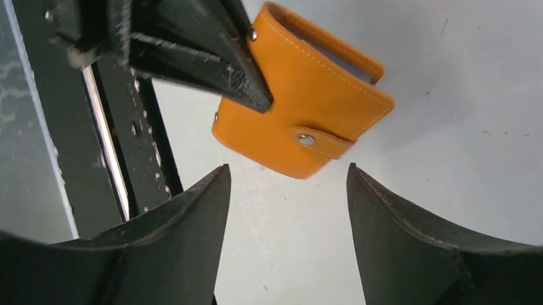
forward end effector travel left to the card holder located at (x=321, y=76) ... 0.04 meters
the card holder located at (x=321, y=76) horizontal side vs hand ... right
